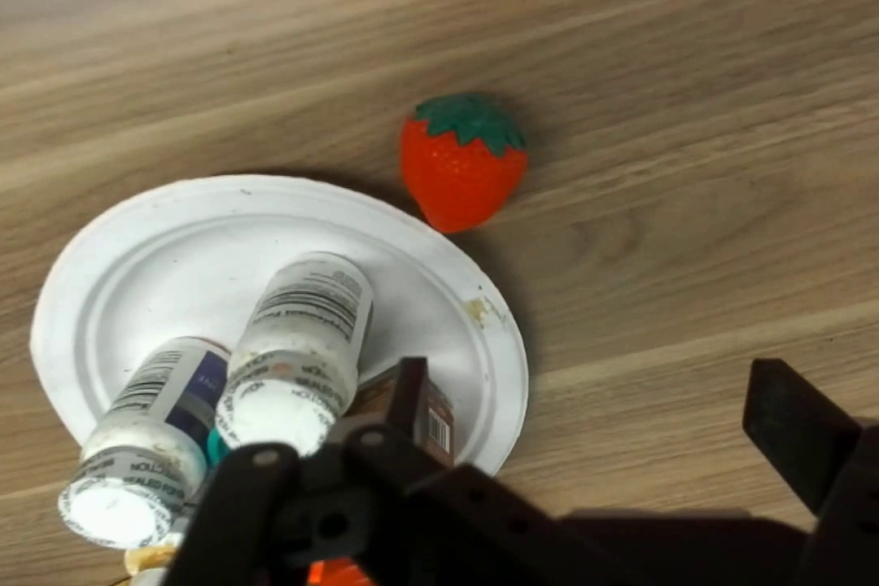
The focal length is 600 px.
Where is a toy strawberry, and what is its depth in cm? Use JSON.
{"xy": [461, 167], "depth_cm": 19.9}
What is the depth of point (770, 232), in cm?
26.2
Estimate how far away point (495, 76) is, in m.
0.23
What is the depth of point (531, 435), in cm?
32.2
